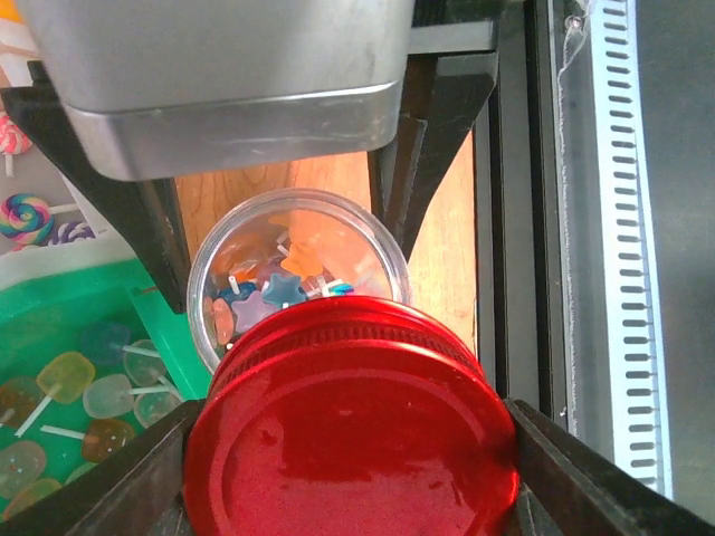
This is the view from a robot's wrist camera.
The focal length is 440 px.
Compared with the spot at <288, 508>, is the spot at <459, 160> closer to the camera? No
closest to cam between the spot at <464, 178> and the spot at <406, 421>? The spot at <406, 421>
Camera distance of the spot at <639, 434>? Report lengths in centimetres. 27.1 cm
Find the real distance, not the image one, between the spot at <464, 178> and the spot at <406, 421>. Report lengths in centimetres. 22.1 cm
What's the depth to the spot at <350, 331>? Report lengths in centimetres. 7.7 cm
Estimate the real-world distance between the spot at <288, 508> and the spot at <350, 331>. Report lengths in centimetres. 3.5 cm
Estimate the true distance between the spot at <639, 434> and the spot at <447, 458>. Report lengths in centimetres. 26.1 cm
